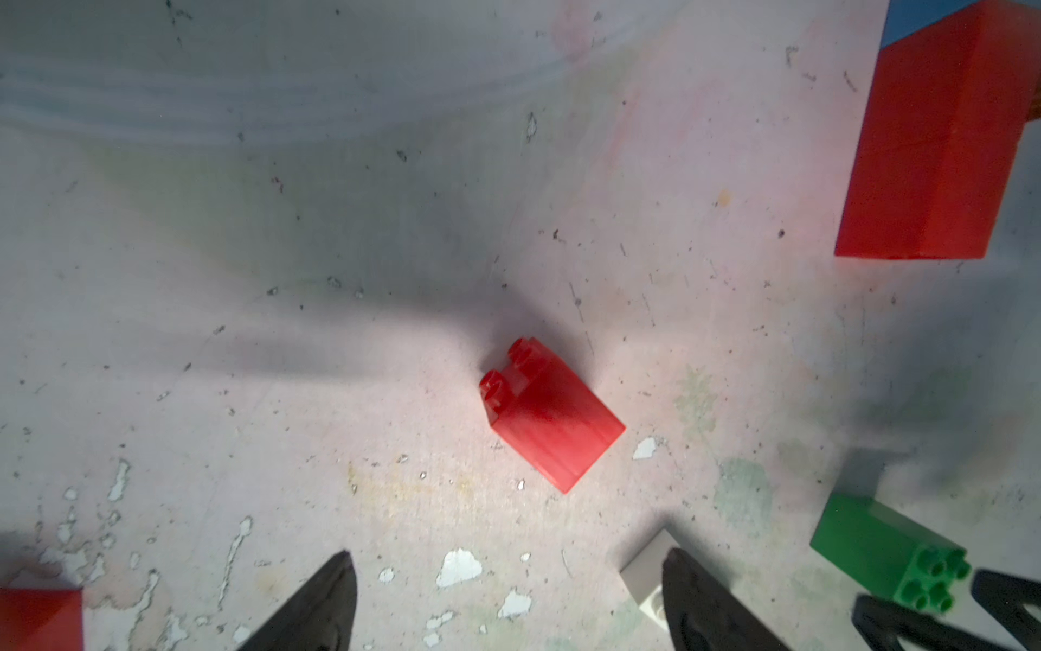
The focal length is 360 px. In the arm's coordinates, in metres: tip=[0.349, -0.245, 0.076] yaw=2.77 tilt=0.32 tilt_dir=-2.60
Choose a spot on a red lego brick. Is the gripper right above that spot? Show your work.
Red lego brick: pixel (547, 414)
Spot straight below the gripper: (480, 445)
Gap right in the picture ≈ 0.019 m
Gap up in the picture ≈ 0.022 m
Picture right, in the arm's axes = (cos(yaw), sin(yaw)) = (cos(2.77), sin(2.77)) = (-0.932, 0.363)
Picture up, in the arm's axes = (-sin(yaw), cos(yaw)) = (-0.363, -0.932)
Move = gap right × picture right + gap up × picture up = 0.019 × (-0.932, 0.363) + 0.022 × (-0.363, -0.932) = (-0.026, -0.014) m
Target = tip + move = (0.349, -0.245) + (-0.026, -0.014) = (0.323, -0.259) m
Distance to move = √((-0.026)² + (-0.014)²) = 0.030 m
Lined up (within 0.02 m)? 0.030 ≥ 0.02, so no
